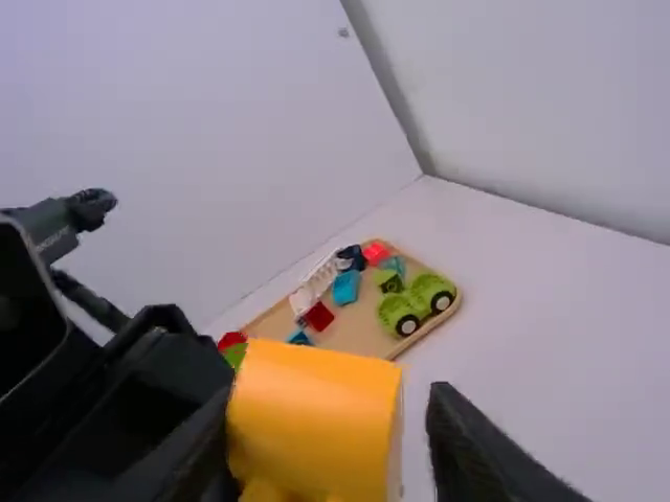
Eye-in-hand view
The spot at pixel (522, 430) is 0 cm above the table.
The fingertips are 25 cm off the table.
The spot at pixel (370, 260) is 2 cm above the table.
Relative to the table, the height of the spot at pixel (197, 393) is 26 cm.
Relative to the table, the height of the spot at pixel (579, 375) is 0 cm.
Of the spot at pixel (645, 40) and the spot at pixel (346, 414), the spot at pixel (645, 40) is lower.
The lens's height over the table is 32 cm.
